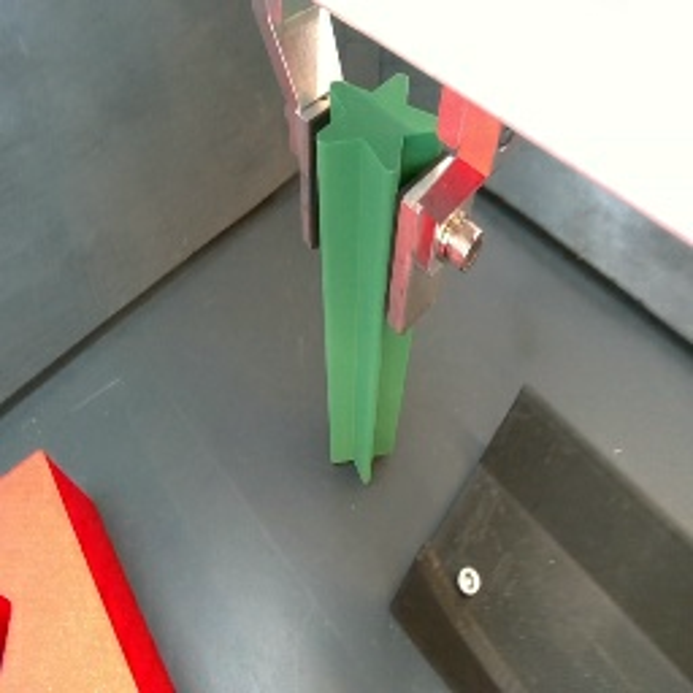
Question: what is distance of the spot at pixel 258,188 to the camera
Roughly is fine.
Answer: 32 cm from the camera.

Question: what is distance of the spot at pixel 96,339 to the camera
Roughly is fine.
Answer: 27 cm from the camera.

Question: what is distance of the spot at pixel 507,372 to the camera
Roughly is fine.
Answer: 27 cm from the camera.

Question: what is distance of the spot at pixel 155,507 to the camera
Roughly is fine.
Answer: 22 cm from the camera.

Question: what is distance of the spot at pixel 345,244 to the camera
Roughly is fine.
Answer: 14 cm from the camera.

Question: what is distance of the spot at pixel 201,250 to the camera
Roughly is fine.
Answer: 30 cm from the camera.

